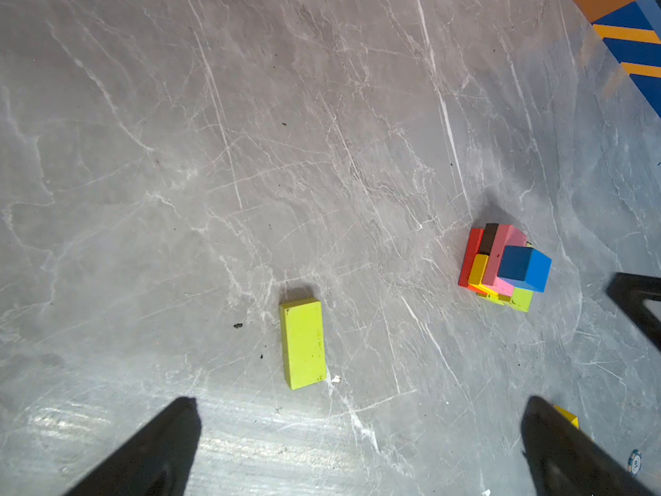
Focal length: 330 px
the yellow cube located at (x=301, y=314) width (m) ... 0.032
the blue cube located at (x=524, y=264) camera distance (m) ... 0.292
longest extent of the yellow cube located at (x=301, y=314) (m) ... 0.063
